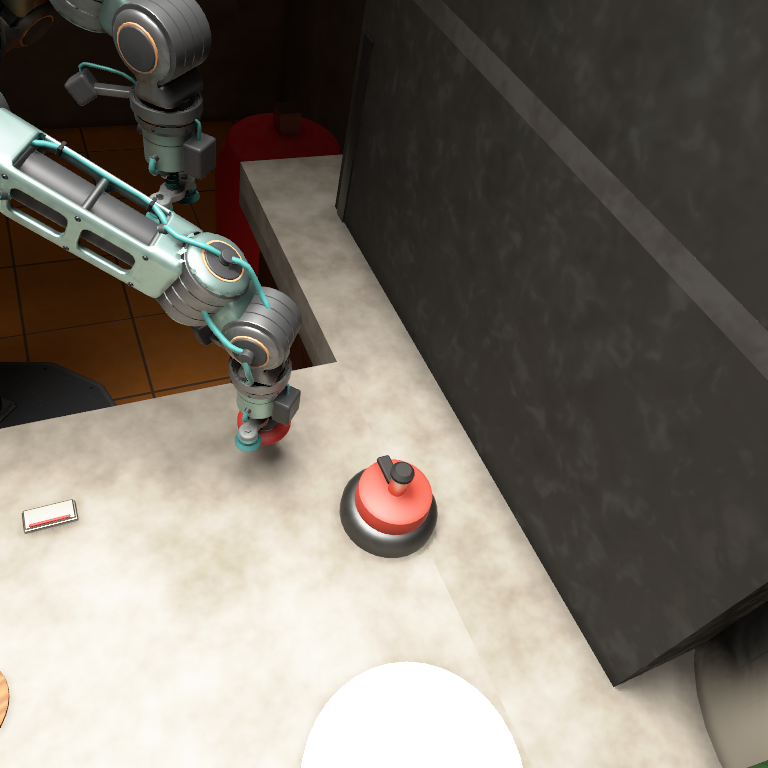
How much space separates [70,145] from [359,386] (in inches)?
90.60

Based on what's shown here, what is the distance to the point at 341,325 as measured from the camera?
1118mm

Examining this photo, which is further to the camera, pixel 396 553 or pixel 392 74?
pixel 392 74

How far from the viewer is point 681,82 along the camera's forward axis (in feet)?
1.846

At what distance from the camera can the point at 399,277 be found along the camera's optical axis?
3.685 ft

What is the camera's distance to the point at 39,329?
83.06 inches

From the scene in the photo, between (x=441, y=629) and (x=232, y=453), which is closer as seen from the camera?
(x=441, y=629)

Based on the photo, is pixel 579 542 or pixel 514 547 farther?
pixel 514 547

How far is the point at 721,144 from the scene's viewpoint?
0.541 meters

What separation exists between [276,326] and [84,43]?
8.192 ft

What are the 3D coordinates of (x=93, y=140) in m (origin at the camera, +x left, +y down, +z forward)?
(1.193, -1.000, 2.781)

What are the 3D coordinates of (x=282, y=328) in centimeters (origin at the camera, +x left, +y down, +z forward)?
(10.3, -5.6, 68.8)

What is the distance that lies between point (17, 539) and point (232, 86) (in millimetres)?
2618

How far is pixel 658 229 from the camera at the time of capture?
61.5cm

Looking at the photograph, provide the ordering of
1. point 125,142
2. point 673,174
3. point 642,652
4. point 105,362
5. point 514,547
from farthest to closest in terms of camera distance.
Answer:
point 125,142
point 105,362
point 514,547
point 642,652
point 673,174

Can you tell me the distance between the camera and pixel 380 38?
1020mm

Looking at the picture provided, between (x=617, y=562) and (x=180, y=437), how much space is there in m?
0.579

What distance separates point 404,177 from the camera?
1.038m

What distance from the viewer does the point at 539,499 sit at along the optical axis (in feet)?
2.877

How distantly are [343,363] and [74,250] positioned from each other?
494 mm

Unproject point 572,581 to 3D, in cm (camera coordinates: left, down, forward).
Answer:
(-23.5, 24.7, 84.6)

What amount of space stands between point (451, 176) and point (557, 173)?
0.727 ft

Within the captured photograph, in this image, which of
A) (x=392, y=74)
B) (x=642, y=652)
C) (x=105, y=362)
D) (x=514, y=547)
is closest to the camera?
(x=642, y=652)
